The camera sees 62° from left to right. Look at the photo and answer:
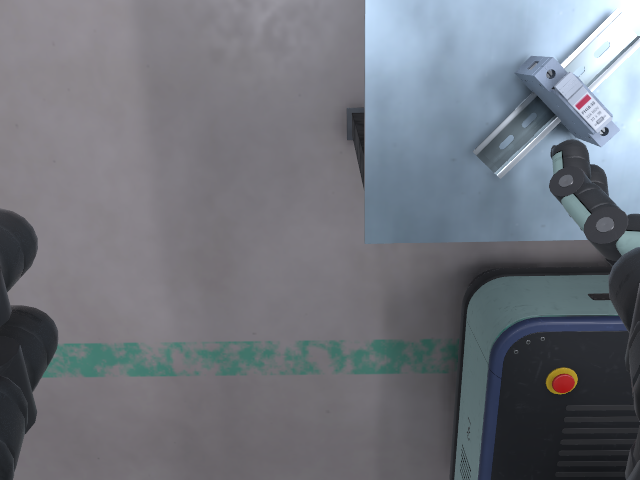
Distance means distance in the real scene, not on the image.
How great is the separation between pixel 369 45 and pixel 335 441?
968mm

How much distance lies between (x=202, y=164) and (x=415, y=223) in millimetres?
592

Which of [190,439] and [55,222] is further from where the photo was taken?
[190,439]

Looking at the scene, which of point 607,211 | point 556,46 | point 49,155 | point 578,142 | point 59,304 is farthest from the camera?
point 59,304

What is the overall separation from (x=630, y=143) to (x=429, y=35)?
196 millimetres

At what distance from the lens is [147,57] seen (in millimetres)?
914

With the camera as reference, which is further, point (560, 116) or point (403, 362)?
point (403, 362)

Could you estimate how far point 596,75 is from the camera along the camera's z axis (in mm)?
434

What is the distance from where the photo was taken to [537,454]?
0.865 metres

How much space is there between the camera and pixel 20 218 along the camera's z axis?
0.148 meters

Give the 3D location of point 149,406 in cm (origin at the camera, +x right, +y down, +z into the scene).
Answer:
(-37.2, 36.4, 116.4)

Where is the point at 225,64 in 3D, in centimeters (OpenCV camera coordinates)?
(-16.2, -30.1, 91.5)

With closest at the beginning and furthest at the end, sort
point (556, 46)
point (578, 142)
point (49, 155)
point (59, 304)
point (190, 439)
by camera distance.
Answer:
point (578, 142)
point (556, 46)
point (49, 155)
point (59, 304)
point (190, 439)

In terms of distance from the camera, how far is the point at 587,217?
0.302 meters

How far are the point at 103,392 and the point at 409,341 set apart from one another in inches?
26.23

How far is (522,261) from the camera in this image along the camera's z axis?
102.8cm

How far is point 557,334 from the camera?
78.9cm

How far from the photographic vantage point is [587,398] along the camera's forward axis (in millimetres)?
826

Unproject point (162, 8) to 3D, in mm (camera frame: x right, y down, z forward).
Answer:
(-262, -385, 887)

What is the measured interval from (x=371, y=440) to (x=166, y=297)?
21.55 inches

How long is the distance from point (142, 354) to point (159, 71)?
22.64 inches

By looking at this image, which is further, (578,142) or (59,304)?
(59,304)

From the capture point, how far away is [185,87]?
0.930 m
